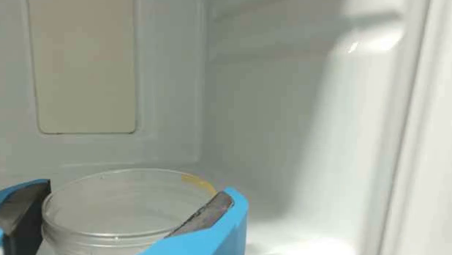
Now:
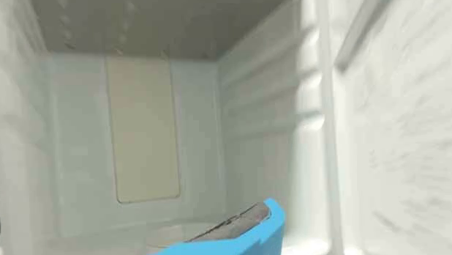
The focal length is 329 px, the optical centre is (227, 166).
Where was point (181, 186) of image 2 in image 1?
[138, 119]
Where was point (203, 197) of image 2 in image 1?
[169, 138]
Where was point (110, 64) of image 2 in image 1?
out of view
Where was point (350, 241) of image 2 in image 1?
[389, 253]
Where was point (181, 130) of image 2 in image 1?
[146, 37]
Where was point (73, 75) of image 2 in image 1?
out of view
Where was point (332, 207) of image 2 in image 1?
[372, 197]
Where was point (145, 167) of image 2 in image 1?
[86, 84]
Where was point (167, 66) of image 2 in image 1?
out of view
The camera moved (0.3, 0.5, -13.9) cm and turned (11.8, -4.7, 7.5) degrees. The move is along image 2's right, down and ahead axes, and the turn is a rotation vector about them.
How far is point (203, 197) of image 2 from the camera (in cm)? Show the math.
In image 1: (169, 138)
Lens distortion: small
Without the rotation = (169, 138) rotated by (-11.8, 4.7, -7.5) degrees = (198, 212)
Shift in y = 212 - 197 = 15 px
Pixels from centre = 212 - 166 = 46 px
Depth = (focal length * move down - pixels from centre * move ahead) / shift = (329 * 0.5 - 46 * (-13.9)) / 15 = (164.5 - (-639.4)) / 15 = 803.9 / 15 = 53.6 cm
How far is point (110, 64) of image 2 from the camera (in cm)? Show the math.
In image 1: out of view, so can't triangulate
Depth by eye ~ 46.6 cm
